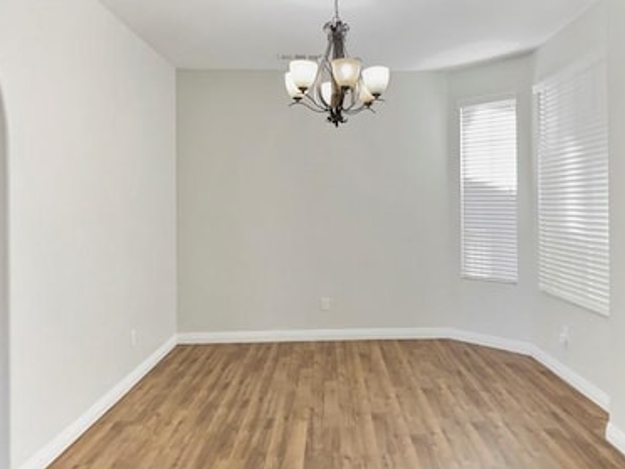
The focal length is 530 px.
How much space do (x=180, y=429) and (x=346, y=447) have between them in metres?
1.09

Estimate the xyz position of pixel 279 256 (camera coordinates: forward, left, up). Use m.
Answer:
(5.61, 0.34, -0.23)

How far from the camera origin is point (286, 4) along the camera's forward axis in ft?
12.0

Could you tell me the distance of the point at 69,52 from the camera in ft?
10.8

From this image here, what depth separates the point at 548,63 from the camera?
14.4 feet

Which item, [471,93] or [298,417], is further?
[471,93]

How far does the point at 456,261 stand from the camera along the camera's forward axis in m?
5.44

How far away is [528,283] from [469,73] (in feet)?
7.22

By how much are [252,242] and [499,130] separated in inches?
108

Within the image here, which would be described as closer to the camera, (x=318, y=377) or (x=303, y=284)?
(x=318, y=377)

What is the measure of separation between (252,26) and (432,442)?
3.27 meters

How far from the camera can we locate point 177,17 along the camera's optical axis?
4.01 m

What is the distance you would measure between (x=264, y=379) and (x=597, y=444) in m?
2.47

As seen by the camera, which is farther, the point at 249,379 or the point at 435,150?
the point at 435,150

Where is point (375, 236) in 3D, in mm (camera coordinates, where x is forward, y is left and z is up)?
(5562, -680, -19)

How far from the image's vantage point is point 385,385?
407cm

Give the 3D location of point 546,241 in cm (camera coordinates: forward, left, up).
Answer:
(446, -205, -6)

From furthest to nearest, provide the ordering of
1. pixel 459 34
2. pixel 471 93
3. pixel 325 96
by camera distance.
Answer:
1. pixel 471 93
2. pixel 459 34
3. pixel 325 96

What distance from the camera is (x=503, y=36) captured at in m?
4.29

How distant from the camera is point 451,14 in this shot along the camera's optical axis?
381 centimetres

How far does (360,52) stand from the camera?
4780 mm

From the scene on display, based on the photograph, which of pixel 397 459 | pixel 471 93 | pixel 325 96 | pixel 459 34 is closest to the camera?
pixel 397 459

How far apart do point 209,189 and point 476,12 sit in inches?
123
